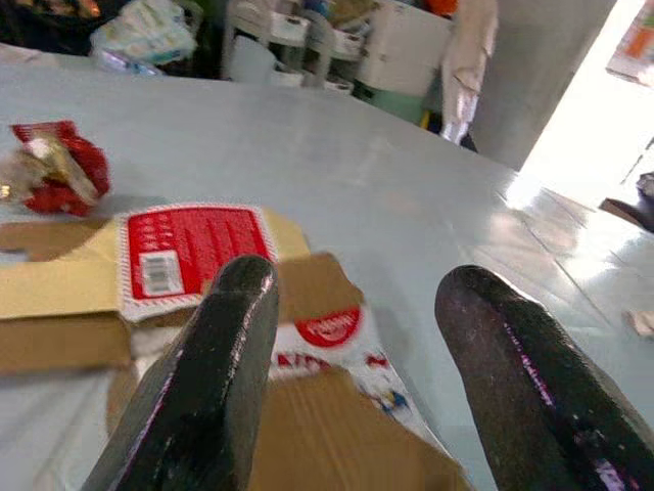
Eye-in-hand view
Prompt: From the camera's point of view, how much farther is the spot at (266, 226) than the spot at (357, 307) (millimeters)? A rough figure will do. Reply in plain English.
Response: The gap is 60 millimeters.

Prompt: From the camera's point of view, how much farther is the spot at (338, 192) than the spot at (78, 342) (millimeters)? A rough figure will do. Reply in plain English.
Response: The gap is 218 millimeters.

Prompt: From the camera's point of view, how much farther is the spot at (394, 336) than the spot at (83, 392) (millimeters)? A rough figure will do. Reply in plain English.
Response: The gap is 75 millimeters.

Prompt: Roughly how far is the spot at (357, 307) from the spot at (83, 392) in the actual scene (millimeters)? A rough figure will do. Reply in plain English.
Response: Around 120 millimeters, point to point.

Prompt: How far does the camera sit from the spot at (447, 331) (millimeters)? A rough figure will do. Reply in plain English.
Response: It's about 104 millimeters away.

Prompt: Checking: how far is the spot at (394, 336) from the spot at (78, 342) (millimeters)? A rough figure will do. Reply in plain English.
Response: I'd say 147 millimeters.

